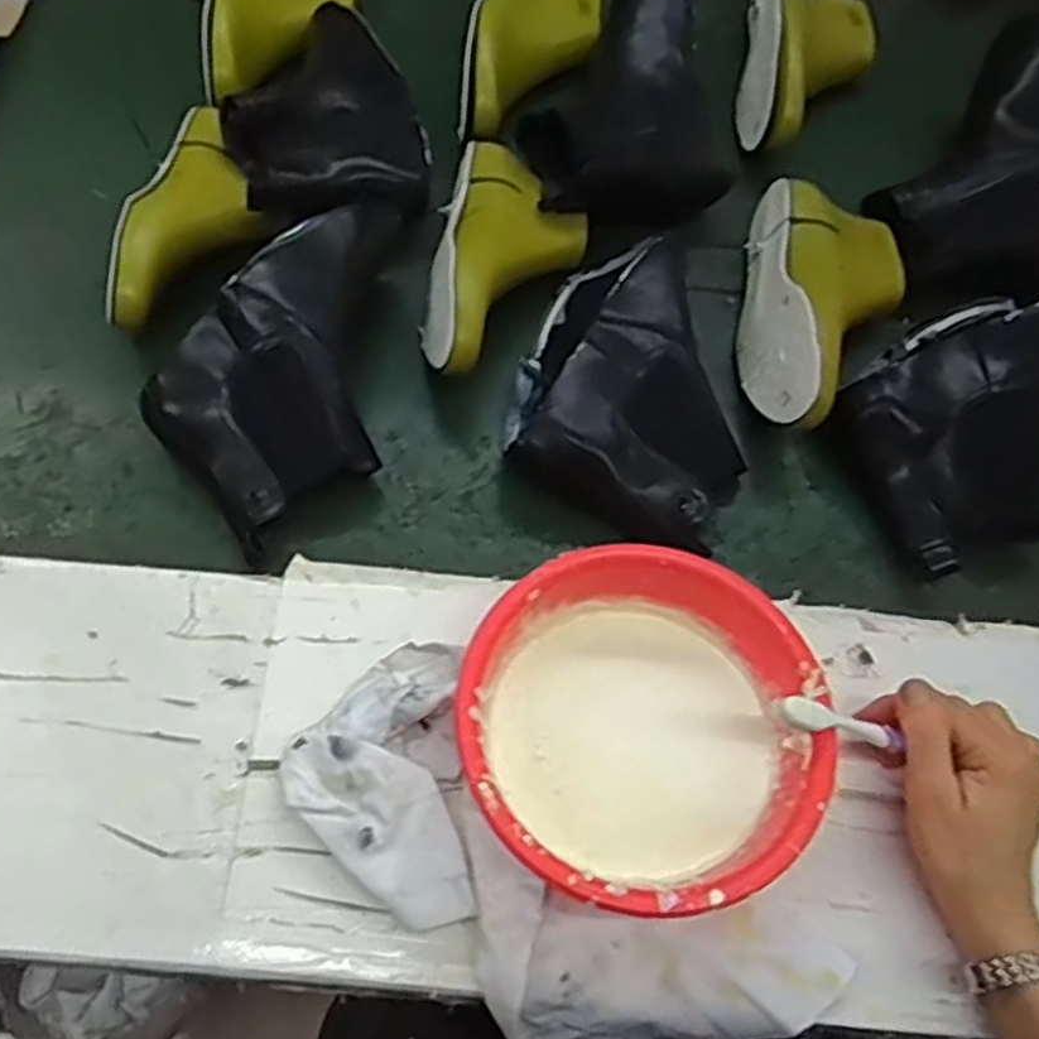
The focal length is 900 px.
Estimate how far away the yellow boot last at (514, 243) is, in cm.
68.4
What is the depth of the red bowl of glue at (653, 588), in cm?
49.5
